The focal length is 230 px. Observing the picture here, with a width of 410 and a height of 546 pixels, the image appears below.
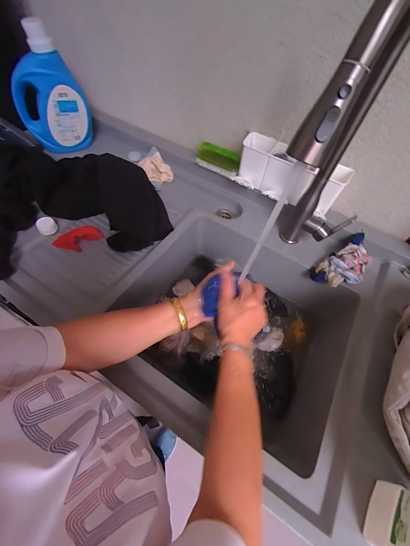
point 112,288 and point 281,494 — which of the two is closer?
point 281,494

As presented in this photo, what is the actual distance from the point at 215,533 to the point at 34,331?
296 mm

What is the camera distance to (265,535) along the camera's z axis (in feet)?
3.271

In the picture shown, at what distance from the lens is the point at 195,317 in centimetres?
41.9

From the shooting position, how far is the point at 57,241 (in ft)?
1.832

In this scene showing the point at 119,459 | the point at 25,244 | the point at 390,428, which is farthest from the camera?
the point at 25,244

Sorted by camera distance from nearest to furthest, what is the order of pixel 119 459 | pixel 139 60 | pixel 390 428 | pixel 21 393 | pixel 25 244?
pixel 21 393
pixel 119 459
pixel 390 428
pixel 25 244
pixel 139 60

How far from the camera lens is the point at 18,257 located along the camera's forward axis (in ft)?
1.744

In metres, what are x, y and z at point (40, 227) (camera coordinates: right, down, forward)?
(-0.402, -0.112, 0.567)

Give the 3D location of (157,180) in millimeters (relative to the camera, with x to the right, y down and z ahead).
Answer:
(-145, -282, 706)

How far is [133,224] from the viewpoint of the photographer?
60.0 centimetres

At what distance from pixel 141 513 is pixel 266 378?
0.396m

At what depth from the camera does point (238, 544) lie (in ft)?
0.679

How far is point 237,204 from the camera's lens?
0.691 meters

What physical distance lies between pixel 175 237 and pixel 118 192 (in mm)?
205

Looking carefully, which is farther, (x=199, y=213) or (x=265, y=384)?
(x=199, y=213)

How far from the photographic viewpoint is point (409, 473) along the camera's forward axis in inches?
12.99

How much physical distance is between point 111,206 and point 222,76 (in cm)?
41.2

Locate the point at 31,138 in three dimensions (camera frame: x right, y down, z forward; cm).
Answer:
(-54.5, -42.3, 72.7)

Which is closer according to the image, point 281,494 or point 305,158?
point 305,158

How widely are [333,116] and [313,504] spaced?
497 mm

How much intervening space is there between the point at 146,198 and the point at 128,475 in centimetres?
56.3

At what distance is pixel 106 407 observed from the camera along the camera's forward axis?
10.89 inches
